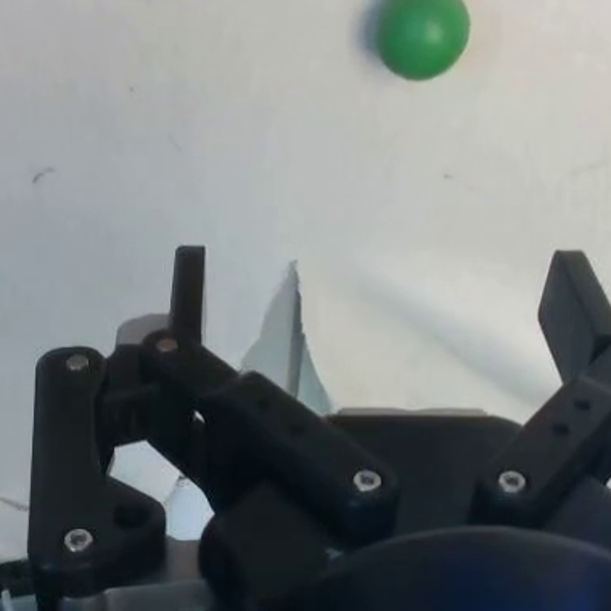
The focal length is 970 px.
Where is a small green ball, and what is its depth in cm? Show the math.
Position in the image: (422, 32)
Edges: (377, 40), (467, 40)
Size in pixels = 467 - 377 = 90 px
Actual size ≈ 4.1 cm
Distance from the camera = focal length × actual size / size in pixels = 970 × 4.1 / 90 = 44.2 cm
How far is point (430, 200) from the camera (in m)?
0.556
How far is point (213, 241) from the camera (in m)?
0.580
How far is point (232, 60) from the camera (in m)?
0.498
